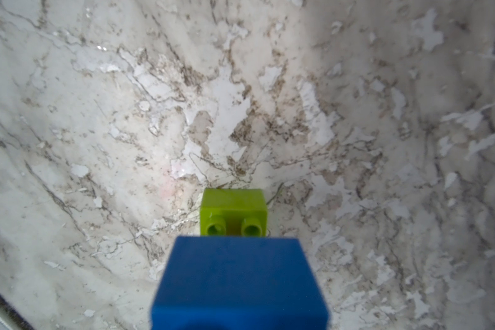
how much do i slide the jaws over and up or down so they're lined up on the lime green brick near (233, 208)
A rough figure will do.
0 centimeters right and 3 centimeters up.
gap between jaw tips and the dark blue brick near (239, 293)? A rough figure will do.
Around 4 centimeters, I'd say.
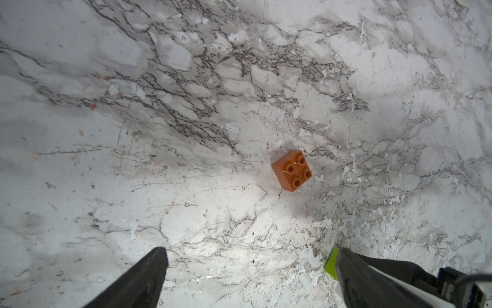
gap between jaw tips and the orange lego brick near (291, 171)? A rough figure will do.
Around 10 centimeters, I'd say.
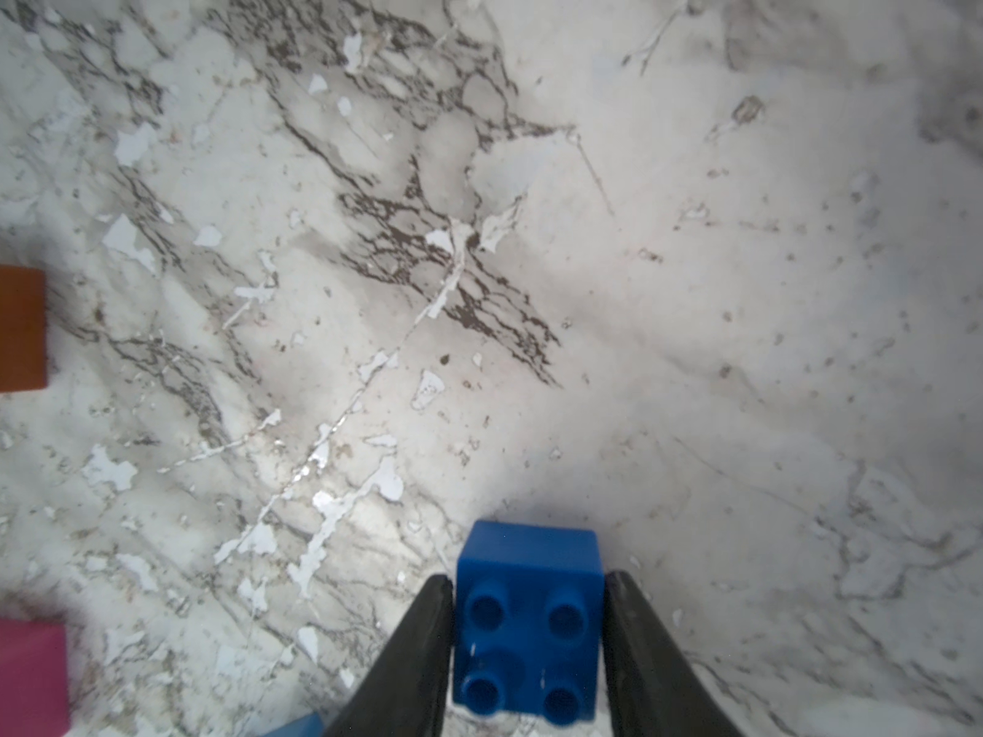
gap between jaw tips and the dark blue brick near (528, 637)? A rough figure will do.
Around 1 centimeter, I'd say.
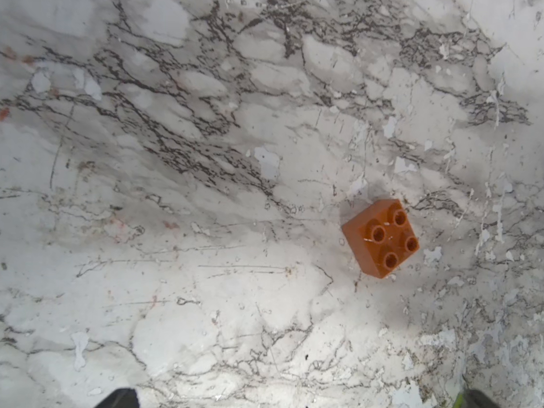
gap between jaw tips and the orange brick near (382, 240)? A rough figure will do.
Around 10 centimeters, I'd say.
